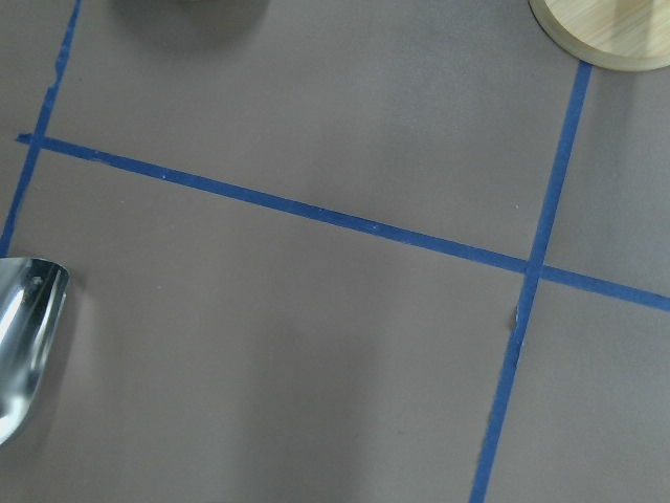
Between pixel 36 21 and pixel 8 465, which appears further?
pixel 36 21

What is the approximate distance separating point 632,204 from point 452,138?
13.7cm

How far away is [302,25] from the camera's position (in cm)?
38.1

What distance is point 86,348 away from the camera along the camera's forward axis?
37.7cm

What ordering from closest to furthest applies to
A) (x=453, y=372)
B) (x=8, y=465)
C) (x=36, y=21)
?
(x=453, y=372) → (x=8, y=465) → (x=36, y=21)

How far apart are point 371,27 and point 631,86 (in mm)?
198

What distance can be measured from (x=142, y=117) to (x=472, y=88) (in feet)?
0.849

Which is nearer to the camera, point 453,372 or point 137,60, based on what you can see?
point 453,372

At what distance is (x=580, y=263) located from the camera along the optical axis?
34.9cm

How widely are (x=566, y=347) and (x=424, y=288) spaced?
0.108m

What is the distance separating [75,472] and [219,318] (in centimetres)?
16.3

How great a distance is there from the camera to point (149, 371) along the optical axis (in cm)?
37.1

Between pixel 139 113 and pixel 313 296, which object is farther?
pixel 139 113

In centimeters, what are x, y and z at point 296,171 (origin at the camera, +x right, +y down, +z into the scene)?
(-3.0, -6.0, 37.2)

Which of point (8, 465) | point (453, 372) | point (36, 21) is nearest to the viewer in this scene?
point (453, 372)

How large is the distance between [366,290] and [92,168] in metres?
0.240

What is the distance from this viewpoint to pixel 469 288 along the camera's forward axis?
35.4 cm

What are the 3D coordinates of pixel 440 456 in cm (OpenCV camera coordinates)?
(7.5, 14.8, 34.8)

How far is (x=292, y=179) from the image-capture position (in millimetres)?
372

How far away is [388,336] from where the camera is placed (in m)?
0.357

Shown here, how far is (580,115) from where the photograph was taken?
356 millimetres

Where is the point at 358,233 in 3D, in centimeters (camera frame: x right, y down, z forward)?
(1.7, -1.3, 36.4)

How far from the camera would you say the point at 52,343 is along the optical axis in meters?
0.379
